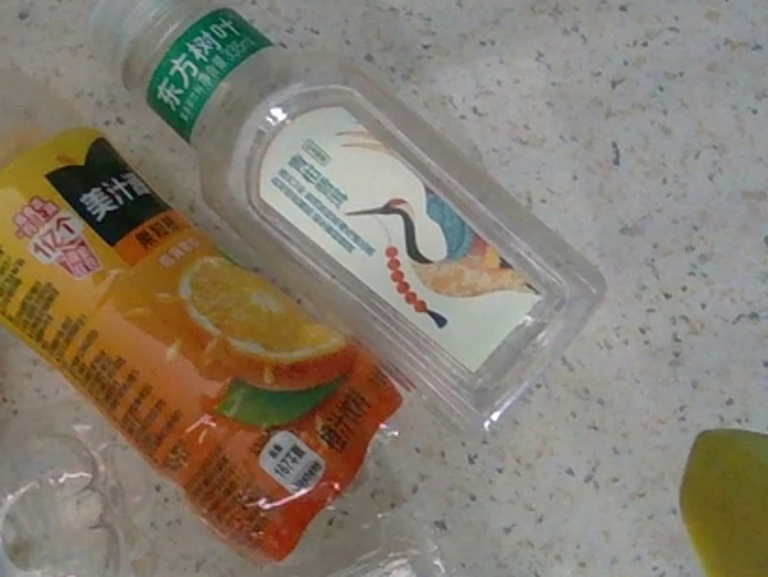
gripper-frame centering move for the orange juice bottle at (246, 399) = Left: 0.6 inches, down: 2.1 inches.
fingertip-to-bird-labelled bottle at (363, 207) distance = 3.9 inches.
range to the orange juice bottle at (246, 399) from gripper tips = 3.6 inches.
